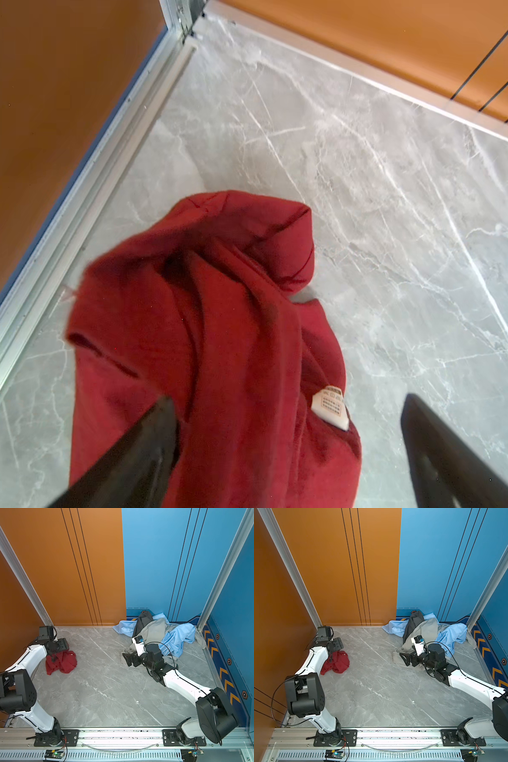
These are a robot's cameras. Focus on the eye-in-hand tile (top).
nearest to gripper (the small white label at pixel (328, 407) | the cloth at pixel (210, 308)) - the cloth
